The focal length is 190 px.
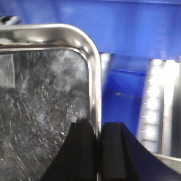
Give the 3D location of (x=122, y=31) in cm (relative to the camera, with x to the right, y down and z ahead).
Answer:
(7.3, -13.6, 42.5)

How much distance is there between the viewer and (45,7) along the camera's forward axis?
1.465ft

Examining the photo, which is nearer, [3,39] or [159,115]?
[3,39]

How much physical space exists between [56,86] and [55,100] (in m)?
0.011

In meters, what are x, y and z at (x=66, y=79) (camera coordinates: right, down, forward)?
(-0.020, -0.009, 0.153)

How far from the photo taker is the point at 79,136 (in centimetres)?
9.7

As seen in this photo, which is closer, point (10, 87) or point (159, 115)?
point (10, 87)

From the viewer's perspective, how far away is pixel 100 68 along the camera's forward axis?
15.4cm

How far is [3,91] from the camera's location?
169 mm

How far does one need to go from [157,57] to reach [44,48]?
36.3 centimetres

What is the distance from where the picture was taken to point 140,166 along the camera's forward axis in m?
0.071

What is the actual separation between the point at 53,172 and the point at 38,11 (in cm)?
47.5

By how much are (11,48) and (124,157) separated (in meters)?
0.145

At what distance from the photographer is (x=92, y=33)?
457 mm

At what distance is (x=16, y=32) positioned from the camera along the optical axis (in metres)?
0.164

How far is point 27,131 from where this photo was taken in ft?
0.506

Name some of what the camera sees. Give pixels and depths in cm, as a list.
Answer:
- silver tray (31, 106): 15.7 cm

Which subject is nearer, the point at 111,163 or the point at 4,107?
the point at 111,163
